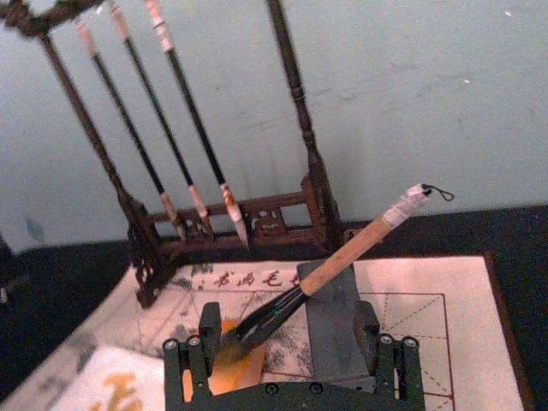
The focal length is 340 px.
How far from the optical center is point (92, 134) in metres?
0.388

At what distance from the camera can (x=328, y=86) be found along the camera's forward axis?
39.7 centimetres

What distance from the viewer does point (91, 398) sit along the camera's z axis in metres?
0.332

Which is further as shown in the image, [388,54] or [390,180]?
[390,180]

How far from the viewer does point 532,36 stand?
312mm

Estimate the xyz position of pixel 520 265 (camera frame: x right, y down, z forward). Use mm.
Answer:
(233, 56, 313)

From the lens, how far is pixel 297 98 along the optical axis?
0.297m

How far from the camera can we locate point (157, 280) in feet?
1.498

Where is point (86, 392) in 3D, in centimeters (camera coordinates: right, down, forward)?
(-18.8, 19.0, 33.9)

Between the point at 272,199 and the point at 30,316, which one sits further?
the point at 30,316

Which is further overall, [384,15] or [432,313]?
[384,15]

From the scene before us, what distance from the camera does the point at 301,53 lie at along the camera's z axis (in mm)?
387

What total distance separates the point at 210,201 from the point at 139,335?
231 mm

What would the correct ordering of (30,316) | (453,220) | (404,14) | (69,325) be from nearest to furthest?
(404,14), (453,220), (69,325), (30,316)

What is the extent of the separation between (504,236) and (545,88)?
0.152 meters

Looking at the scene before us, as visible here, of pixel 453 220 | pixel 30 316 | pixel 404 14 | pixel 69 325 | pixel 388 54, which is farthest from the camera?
pixel 30 316

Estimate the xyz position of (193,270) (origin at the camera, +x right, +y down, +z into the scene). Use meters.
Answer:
(-0.114, 0.093, 0.486)

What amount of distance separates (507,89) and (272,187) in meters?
0.300

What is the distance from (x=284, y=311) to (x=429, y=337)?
0.405 feet

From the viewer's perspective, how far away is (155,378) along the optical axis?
1.074 ft

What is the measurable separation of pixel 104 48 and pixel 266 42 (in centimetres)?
24.8

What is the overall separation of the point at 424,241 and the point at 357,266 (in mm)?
84

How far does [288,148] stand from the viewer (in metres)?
0.457
